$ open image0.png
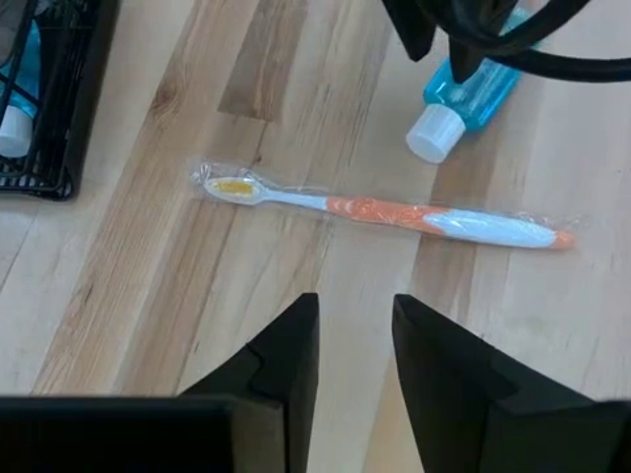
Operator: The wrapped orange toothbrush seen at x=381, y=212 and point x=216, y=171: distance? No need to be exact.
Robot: 10 cm.
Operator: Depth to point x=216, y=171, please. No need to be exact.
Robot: 24 cm.
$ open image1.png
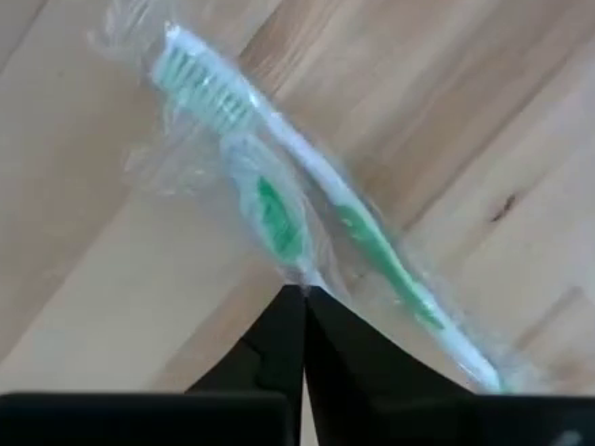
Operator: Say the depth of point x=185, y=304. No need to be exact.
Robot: 14 cm.
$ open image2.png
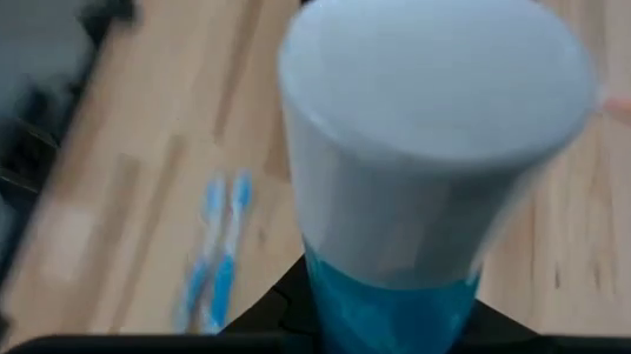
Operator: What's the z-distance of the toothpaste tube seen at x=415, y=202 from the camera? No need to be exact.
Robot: 5 cm.
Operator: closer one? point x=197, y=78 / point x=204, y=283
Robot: Point x=204, y=283.
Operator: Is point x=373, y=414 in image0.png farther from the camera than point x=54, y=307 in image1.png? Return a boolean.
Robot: True
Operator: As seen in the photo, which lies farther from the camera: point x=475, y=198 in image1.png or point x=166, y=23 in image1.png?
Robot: Point x=475, y=198 in image1.png.
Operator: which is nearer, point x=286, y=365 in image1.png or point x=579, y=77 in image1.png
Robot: Point x=286, y=365 in image1.png.
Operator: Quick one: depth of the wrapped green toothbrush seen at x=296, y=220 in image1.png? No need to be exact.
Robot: 14 cm.
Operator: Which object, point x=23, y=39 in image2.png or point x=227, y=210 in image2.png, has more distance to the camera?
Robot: Point x=23, y=39 in image2.png.
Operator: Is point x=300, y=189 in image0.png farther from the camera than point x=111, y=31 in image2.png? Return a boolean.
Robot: False
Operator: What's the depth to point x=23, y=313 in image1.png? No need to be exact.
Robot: 13 cm.
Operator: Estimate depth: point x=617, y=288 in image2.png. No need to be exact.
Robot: 25 cm.
